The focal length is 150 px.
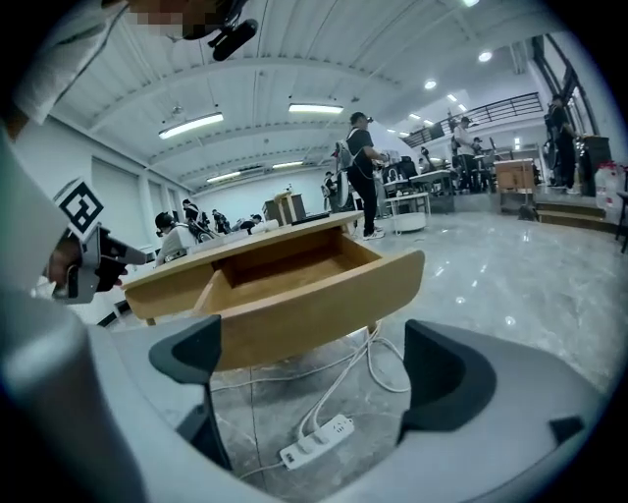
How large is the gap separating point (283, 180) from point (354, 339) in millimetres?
5726

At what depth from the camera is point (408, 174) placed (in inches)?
117.73

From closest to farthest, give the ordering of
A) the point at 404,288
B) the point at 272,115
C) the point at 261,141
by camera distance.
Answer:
the point at 404,288 < the point at 272,115 < the point at 261,141

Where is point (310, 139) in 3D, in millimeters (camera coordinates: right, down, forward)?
(-18, -3482, 4081)

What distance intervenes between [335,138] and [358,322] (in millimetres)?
5513

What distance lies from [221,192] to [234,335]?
6.14 metres

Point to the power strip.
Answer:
(314, 442)

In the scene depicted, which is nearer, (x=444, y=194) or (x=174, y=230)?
(x=174, y=230)

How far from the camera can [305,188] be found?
17.559 ft

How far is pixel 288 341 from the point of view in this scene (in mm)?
187

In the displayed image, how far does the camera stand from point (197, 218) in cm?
285.7

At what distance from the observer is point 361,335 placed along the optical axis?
0.49 metres

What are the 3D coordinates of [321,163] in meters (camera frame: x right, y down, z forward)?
(0.410, -3.426, 5.482)

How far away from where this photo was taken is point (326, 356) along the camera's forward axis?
1.478ft

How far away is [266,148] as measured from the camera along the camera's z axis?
4.05m

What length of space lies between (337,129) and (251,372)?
4916 millimetres

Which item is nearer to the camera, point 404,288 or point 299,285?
point 404,288

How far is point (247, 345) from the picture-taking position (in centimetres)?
17.1
